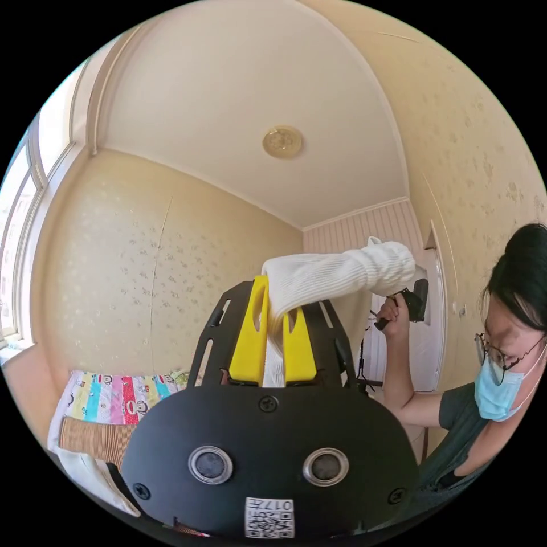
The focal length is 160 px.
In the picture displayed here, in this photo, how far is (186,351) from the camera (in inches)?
75.35

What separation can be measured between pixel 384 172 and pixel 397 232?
123.6 centimetres

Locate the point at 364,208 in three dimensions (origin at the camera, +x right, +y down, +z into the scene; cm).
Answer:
(205.9, -163.5, 325.3)

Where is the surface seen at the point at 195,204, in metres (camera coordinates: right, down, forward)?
(-1.383, -1.239, 2.324)

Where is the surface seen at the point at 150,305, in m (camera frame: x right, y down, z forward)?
(-1.664, 0.361, 1.692)

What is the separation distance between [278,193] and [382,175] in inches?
82.09

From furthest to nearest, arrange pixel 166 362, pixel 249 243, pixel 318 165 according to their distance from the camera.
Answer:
pixel 249 243, pixel 318 165, pixel 166 362

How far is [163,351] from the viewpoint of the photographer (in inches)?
66.44

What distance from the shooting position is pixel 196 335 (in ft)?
6.74

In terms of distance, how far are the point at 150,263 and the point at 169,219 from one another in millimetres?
731

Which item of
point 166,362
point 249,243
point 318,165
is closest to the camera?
point 166,362

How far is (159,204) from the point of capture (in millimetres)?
1893

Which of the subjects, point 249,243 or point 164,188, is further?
point 249,243

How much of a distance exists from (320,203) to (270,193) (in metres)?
1.14

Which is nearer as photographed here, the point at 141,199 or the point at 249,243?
the point at 141,199

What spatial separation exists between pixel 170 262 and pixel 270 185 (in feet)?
7.24

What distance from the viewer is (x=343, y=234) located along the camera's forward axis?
11.614ft

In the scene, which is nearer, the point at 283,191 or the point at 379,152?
the point at 379,152

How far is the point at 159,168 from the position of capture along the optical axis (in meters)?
1.86

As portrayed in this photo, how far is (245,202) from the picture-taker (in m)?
3.10

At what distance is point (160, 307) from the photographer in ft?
5.87

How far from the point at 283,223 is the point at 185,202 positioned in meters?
2.36

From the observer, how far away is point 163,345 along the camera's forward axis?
171.5 cm
